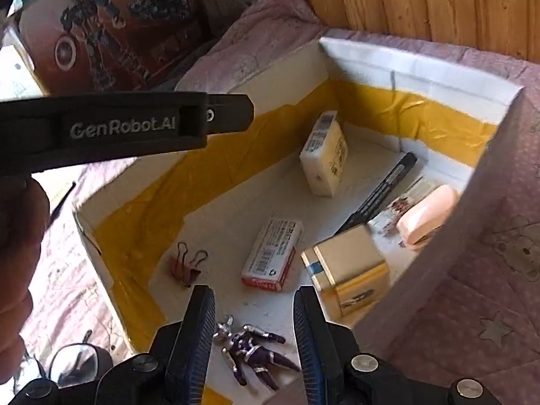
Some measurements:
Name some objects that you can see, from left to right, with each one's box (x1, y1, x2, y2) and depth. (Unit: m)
- eyeglasses: [13, 330, 114, 393], 0.295 m
- purple toy figure: [214, 315, 300, 391], 0.256 m
- red white small box: [241, 217, 303, 291], 0.300 m
- black marker pen: [336, 153, 417, 235], 0.314 m
- pink eraser: [397, 184, 460, 250], 0.262 m

